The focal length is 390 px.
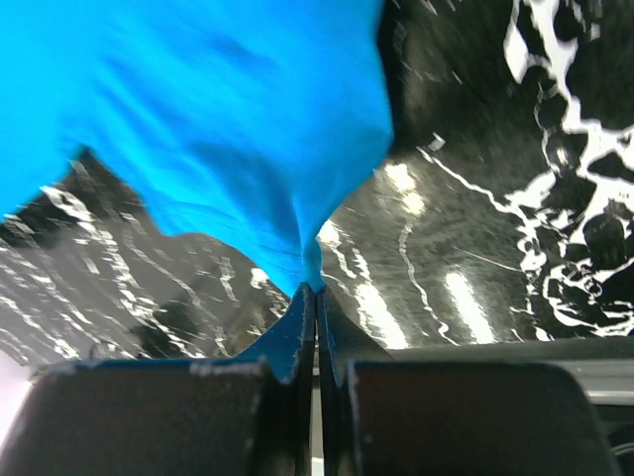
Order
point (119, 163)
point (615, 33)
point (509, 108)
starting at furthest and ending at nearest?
1. point (119, 163)
2. point (509, 108)
3. point (615, 33)

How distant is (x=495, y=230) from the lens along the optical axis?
0.557 ft

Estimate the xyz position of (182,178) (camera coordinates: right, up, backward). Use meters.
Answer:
(-0.072, 0.033, -0.202)

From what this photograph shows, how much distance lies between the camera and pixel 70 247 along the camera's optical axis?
1.075 ft

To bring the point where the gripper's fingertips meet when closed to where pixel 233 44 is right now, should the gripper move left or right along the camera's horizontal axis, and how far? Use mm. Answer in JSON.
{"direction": "left", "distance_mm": 34}

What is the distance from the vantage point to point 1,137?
0.807ft

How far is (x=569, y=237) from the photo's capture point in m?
0.16

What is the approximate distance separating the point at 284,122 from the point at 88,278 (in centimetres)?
28.2

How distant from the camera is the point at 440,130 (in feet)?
0.50

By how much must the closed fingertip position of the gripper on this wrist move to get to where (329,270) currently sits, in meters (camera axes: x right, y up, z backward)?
(0.007, 0.003, -0.077)

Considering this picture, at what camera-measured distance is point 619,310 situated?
172 millimetres

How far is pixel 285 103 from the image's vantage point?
0.16 metres

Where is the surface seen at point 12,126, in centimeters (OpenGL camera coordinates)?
(-18.9, 7.1, -23.5)

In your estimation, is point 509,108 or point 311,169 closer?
point 509,108

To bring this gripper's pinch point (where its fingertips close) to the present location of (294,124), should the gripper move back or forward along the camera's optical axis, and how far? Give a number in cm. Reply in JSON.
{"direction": "forward", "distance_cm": 1.9}

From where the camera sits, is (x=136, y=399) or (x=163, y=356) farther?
(x=163, y=356)

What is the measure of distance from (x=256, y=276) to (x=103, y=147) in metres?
0.12

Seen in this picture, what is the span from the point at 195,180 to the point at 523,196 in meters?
0.15

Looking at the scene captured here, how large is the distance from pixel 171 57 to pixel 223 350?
0.814 feet

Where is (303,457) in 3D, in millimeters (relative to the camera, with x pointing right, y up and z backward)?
(-3, -39, -69)

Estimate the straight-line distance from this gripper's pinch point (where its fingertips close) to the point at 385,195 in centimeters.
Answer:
6.0

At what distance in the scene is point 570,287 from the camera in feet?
0.57

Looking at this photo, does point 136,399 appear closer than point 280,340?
Yes

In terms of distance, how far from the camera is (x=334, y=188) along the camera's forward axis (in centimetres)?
17.7

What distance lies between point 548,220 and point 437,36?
0.09 m

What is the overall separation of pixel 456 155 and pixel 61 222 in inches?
11.87

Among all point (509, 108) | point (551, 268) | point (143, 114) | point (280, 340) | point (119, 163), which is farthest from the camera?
point (119, 163)
